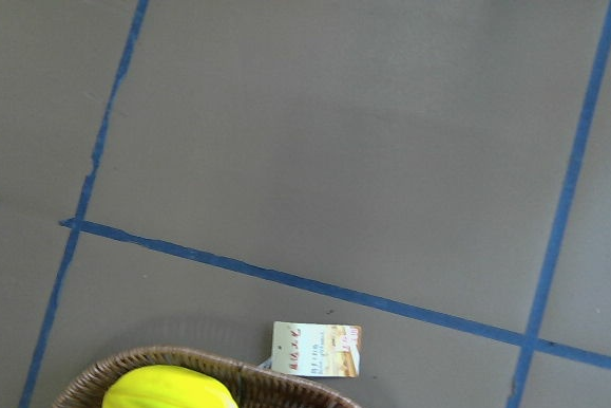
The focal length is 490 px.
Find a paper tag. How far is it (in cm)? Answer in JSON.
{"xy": [306, 349], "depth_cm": 39.9}
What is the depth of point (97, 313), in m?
0.435
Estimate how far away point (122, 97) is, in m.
0.447
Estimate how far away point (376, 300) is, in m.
0.406
